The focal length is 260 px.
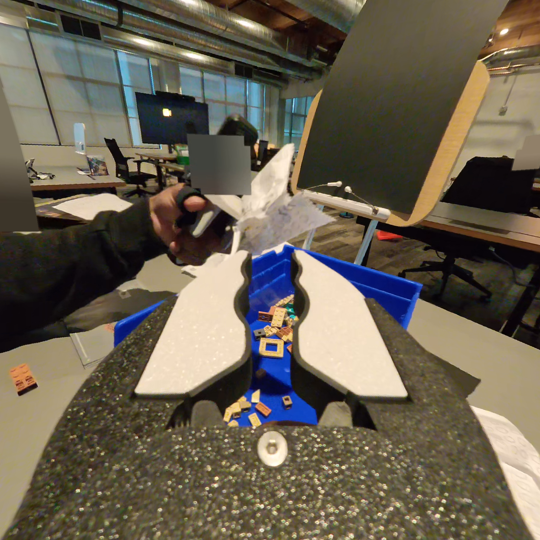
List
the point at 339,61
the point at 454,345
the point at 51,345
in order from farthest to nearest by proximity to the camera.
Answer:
1. the point at 339,61
2. the point at 454,345
3. the point at 51,345

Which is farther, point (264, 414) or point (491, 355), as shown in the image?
point (491, 355)

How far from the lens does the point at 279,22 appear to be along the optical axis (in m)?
4.852

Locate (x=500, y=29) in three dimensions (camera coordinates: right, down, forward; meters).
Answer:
(4.134, -4.278, 4.607)

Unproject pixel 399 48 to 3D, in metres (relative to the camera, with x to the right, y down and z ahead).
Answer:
(0.220, -0.375, 0.438)

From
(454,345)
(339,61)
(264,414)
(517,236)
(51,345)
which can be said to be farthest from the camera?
(517,236)

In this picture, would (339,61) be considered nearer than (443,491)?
No

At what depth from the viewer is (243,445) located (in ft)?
0.162

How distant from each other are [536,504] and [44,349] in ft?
1.603

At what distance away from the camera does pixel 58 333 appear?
0.359 m

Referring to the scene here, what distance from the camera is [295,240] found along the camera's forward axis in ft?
8.594

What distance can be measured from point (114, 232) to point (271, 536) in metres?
0.358

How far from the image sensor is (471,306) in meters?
1.943

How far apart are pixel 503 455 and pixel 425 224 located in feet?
4.747

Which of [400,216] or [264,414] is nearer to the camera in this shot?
[264,414]

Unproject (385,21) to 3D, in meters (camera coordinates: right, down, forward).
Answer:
(0.210, -0.450, 0.471)

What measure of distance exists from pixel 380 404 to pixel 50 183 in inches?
88.96

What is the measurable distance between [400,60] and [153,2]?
541.9 centimetres

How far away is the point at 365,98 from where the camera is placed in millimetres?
474

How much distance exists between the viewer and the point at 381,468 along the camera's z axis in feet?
0.153

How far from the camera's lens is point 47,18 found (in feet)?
15.097

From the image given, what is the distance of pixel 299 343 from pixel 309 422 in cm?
22.5

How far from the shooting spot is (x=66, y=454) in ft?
0.168
